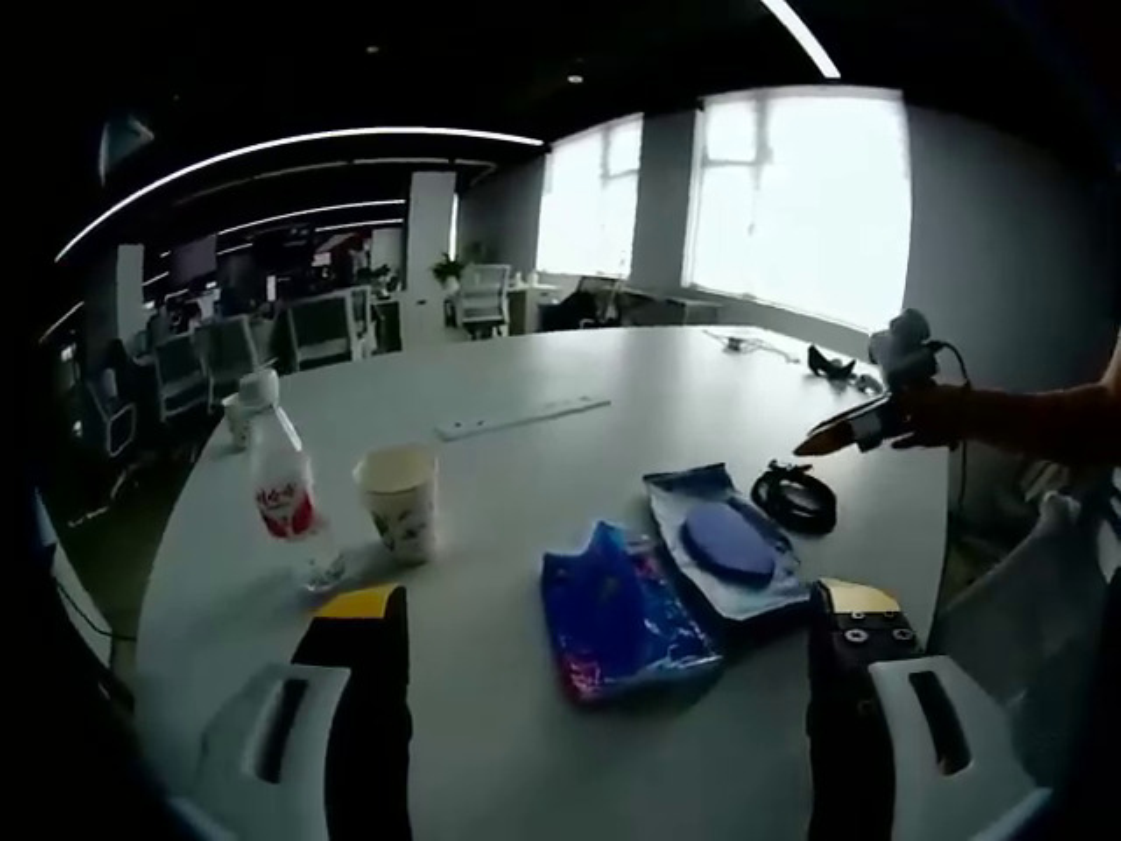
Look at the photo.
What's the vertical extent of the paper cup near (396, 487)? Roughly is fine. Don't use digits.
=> Eight centimetres.
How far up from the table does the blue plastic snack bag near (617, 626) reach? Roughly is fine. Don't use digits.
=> Four centimetres.
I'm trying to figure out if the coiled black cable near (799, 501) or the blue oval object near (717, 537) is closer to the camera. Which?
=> The blue oval object.
